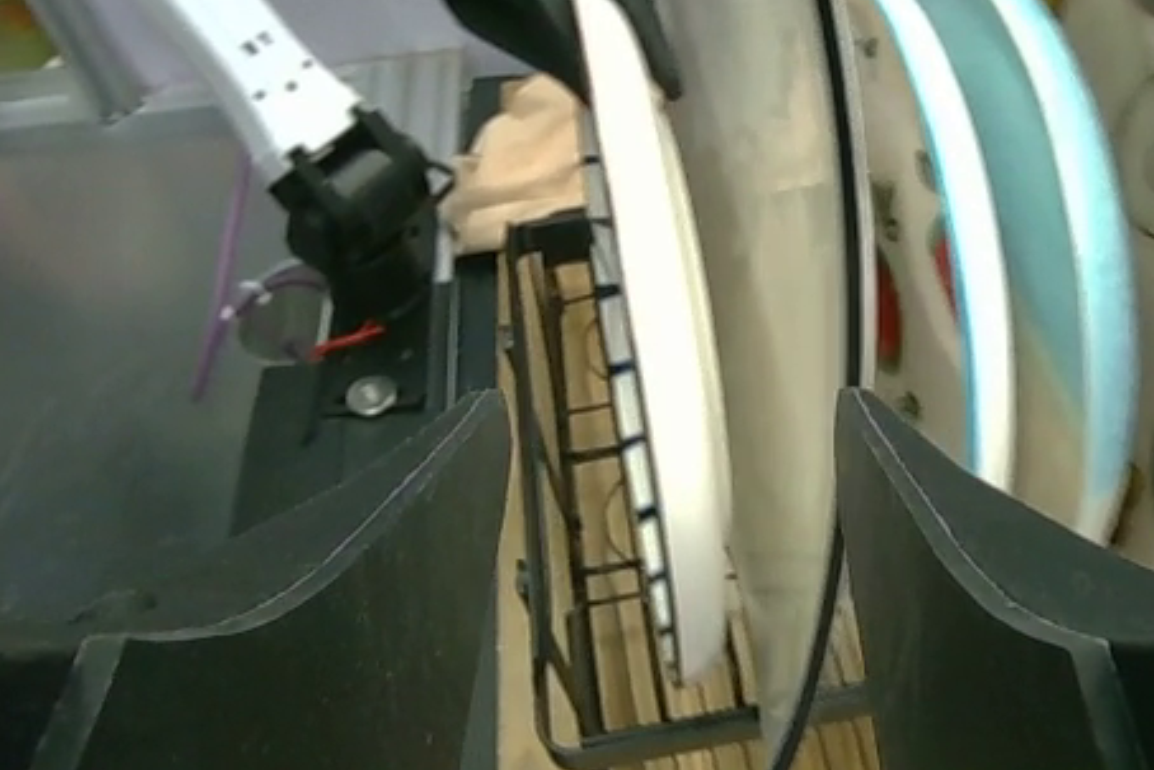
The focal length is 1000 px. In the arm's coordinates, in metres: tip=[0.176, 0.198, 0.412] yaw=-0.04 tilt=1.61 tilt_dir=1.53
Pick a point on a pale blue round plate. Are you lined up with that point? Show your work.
Pale blue round plate: pixel (1048, 158)
Spot straight below the gripper: (688, 677)
Offset right in the image ≈ 0.078 m
Offset up in the image ≈ 0.075 m
Image right, in the arm's axes = (cos(yaw), sin(yaw)) = (cos(-0.04), sin(-0.04)) = (0.999, -0.040)
Image up, in the arm's axes = (-sin(yaw), cos(yaw)) = (0.040, 0.999)
Move = offset right × image right + offset up × image up = 0.078 × (0.999, -0.040) + 0.075 × (0.040, 0.999) = (0.081, 0.072) m
New position = tip + move = (0.176, 0.198) + (0.081, 0.072) = (0.257, 0.270) m
Distance to move = √(0.081² + 0.072²) = 0.108 m
Lined up (within 0.02 m)? 0.108 ≥ 0.02, so no
